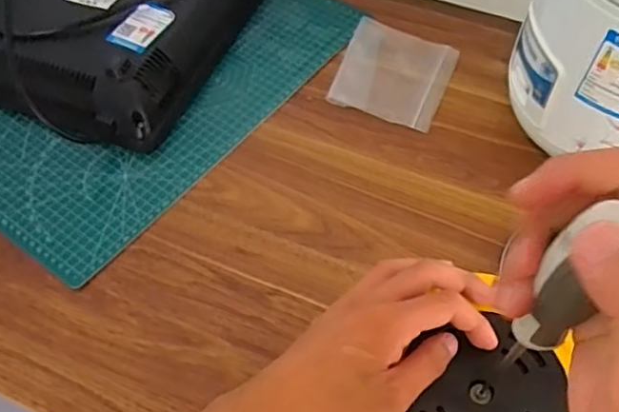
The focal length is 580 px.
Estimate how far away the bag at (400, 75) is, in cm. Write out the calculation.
Opposite edges: (342, 57), (444, 93)
Physical size ~ 11.5 cm
Apparent size = sqrt((444 - 342)**2 + (93 - 57)**2) = 108 px
Distance from the camera = focal length * physical size / apparent size = 580 * 11.5 / 108 = 61.8 cm
